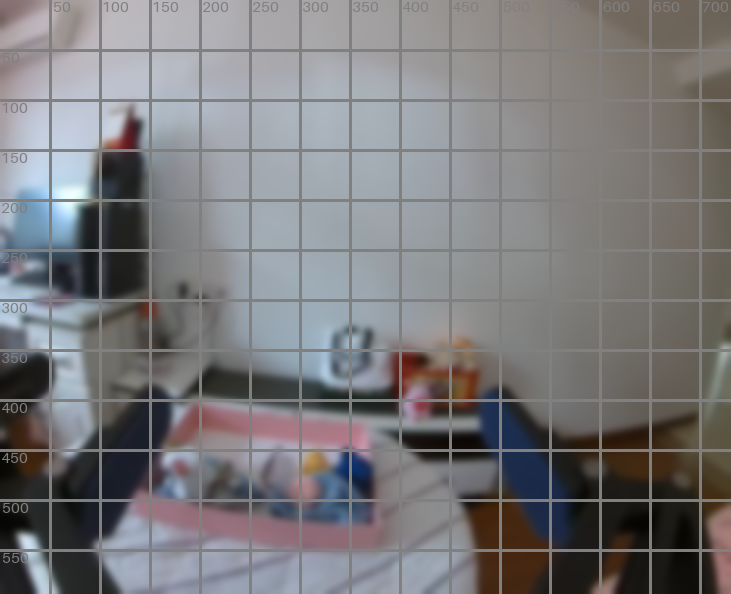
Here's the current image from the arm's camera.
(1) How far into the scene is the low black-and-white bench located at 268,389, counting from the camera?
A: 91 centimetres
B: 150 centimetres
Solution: B
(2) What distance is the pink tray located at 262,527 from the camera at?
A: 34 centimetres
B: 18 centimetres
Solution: A
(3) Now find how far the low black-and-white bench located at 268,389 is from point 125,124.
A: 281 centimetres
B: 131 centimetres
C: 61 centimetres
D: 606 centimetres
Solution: B
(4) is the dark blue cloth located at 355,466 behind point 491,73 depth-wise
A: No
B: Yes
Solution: A
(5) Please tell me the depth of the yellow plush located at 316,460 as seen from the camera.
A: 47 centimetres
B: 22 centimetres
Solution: A
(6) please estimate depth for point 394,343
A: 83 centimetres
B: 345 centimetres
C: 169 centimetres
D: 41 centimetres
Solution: C
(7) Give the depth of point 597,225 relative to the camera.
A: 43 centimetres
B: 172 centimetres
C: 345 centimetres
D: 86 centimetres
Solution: B
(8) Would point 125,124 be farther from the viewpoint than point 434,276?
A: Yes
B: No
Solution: B
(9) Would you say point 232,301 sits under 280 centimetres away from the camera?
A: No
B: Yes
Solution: B
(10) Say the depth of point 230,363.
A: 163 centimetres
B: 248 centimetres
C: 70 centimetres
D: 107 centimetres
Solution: A
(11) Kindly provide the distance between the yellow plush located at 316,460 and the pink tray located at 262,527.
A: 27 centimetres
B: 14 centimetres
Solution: B
